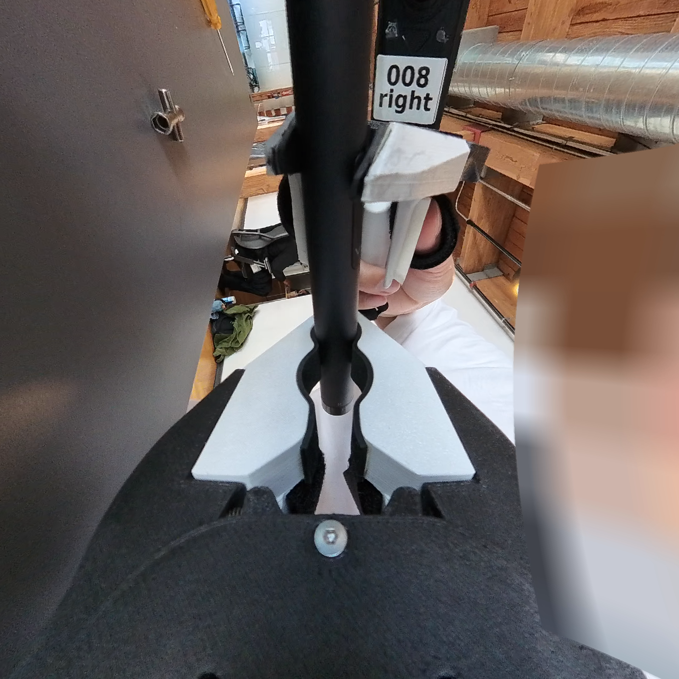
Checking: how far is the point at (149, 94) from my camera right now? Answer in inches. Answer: 6.7 inches
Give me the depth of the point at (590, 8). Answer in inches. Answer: 79.1 inches
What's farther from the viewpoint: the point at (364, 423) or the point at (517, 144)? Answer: the point at (517, 144)
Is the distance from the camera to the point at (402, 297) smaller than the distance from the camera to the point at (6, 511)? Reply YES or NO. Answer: NO
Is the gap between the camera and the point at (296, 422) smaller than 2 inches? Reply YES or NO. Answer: NO
